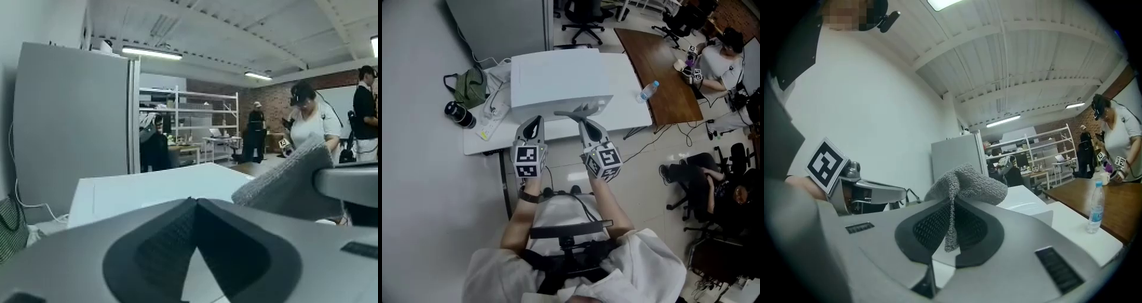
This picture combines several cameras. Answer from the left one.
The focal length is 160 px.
- How far is the spot at pixel (155, 42) from me, looking through this camera? Tell me briefly.
- Maybe 3.79m.
- Distance of the spot at pixel (124, 30) relative to the spot at pixel (155, 42)? Tell me briefly.
- Roughly 0.96m in a straight line.
- Which is at less depth: the spot at pixel (150, 152) or the spot at pixel (124, 30)? Tell me briefly.
- The spot at pixel (150, 152), it seems.
- What's the depth of the spot at pixel (177, 21) in this frame? Tell me briefly.
- About 2.65m.
